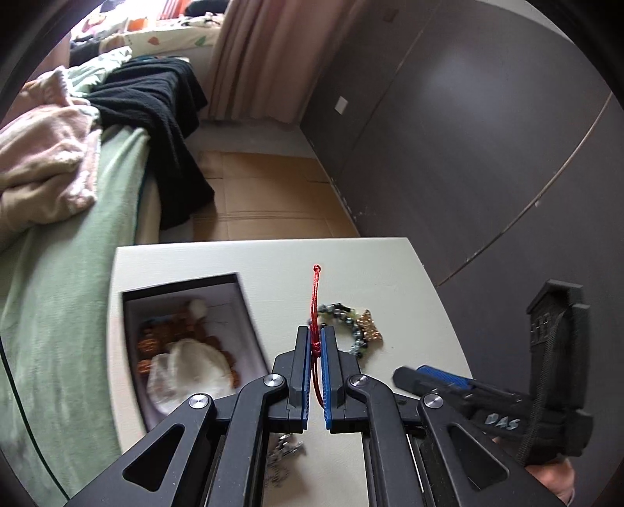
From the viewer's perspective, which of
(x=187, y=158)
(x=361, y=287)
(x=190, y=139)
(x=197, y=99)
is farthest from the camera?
(x=190, y=139)

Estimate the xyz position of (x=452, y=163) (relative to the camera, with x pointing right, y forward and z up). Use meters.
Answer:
(0.423, 0.594, 0.328)

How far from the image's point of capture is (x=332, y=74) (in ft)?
3.45

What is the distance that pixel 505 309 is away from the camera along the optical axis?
48.8cm

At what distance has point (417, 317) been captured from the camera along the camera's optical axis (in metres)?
0.31

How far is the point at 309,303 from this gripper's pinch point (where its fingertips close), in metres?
0.13

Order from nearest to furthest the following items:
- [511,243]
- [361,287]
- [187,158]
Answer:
[361,287], [511,243], [187,158]

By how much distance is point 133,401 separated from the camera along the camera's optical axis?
14.1 cm

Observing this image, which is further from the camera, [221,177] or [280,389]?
[221,177]

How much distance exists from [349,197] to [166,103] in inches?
33.88

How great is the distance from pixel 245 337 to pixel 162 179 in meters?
0.56

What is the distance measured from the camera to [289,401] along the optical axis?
0.07 m

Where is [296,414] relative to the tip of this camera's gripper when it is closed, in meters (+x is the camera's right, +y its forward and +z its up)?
(-0.005, -0.064, -0.011)

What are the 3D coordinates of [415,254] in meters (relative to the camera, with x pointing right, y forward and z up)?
(0.169, 0.376, 0.029)

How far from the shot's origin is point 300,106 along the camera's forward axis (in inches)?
50.63

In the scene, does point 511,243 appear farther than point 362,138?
No

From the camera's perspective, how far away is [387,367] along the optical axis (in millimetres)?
253

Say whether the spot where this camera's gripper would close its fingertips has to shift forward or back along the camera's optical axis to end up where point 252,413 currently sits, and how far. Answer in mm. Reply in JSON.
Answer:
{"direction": "back", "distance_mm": 70}

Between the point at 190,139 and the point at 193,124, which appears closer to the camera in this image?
the point at 193,124

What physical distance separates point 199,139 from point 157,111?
2.652 ft

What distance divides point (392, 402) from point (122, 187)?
1.366 ft

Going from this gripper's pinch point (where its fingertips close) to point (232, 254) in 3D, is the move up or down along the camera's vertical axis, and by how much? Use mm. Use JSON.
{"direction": "up", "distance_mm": 54}

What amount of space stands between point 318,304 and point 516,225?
0.57 m

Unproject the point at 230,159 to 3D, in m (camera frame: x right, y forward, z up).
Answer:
(-0.410, 1.043, 0.552)

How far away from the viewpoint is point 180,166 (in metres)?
0.55

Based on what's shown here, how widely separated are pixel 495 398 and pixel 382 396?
92 millimetres

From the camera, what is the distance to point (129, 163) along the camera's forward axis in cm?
29.6
